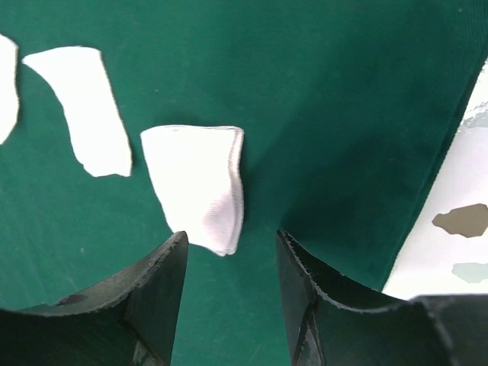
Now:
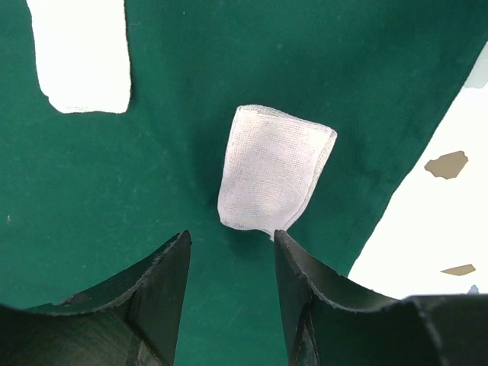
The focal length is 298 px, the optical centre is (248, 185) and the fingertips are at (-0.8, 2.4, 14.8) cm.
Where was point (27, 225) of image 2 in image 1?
[93, 256]
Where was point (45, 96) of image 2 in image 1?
[81, 164]
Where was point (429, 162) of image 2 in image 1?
[438, 216]
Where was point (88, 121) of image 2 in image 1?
[111, 181]
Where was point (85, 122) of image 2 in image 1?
[109, 182]
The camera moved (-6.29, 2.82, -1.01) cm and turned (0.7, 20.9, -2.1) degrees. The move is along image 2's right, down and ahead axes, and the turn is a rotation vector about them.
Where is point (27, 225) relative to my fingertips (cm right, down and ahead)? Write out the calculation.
In image 1: (93, 256)
Lens distortion: small
Without the rotation = (93, 256) rotated by (-0.7, -20.9, 2.1) degrees = (-92, 275)
Shift in x = -92 - 27 = -119 px
Pixels from centre = -92 - 248 = -340 px
Depth = (focal length * move right - pixels from centre * move ahead) / shift = (298 * (-6.29) - (-340) * (-1.01)) / (-119) = (-1874.42 - 343.4) / (-119) = -2217.82 / (-119) = 18.6 cm
Right of the camera ~ -14.0 cm
Down from the camera ~ 2.5 cm
Offset = (right, down, depth) - fingertips = (-14.0, 2.5, 18.6) - (-0.8, 2.4, 14.8) = (-13.2, 0.1, 3.8) cm
Would closing now pinch that exact spot? no
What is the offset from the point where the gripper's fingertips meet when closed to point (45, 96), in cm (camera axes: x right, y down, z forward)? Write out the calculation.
In image 1: (81, 164)
Lens distortion: small
Without the rotation = (81, 164) rotated by (-0.7, -20.9, 2.1) degrees = (-108, 150)
Shift in x = -108 - 45 = -153 px
Pixels from centre = -108 - 248 = -356 px
Depth = (focal length * move right - pixels from centre * move ahead) / shift = (298 * (-6.29) - (-356) * (-1.01)) / (-153) = (-1874.42 - 359.56) / (-153) = -2233.98 / (-153) = 14.6 cm
Right of the camera ~ -10.1 cm
Down from the camera ~ -4.4 cm
Offset = (right, down, depth) - fingertips = (-10.1, -4.4, 14.6) - (-0.8, 2.4, 14.8) = (-9.3, -6.8, -0.2) cm
Would closing now pinch that exact spot? no
